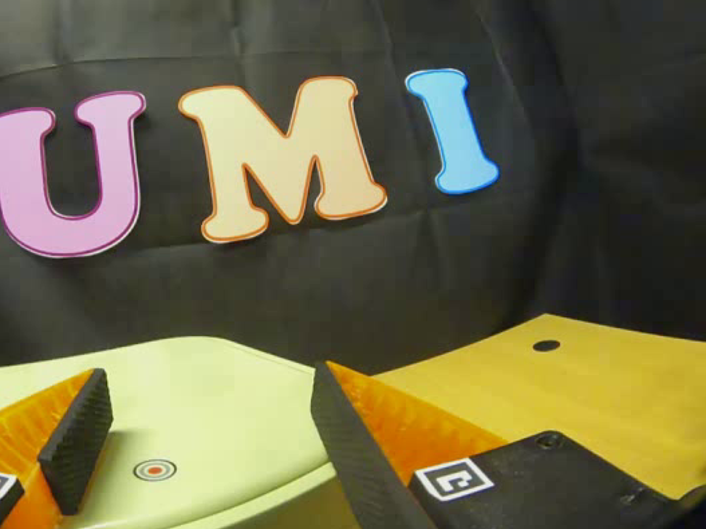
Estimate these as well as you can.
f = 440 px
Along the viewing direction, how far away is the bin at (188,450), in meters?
Around 0.127 meters
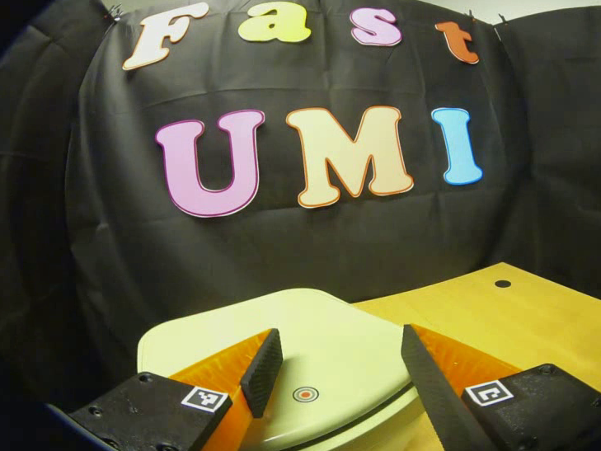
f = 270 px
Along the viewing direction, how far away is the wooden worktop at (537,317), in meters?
Around 0.391 meters
